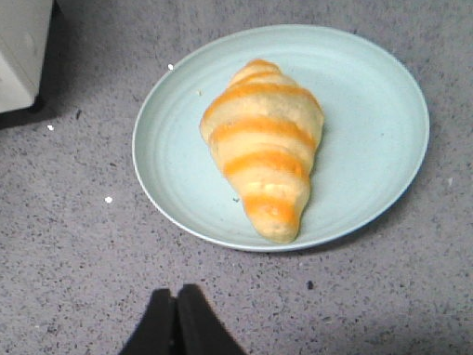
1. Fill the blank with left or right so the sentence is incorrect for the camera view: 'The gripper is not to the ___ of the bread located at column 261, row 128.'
Left.
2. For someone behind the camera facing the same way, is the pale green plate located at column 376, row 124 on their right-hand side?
Yes.
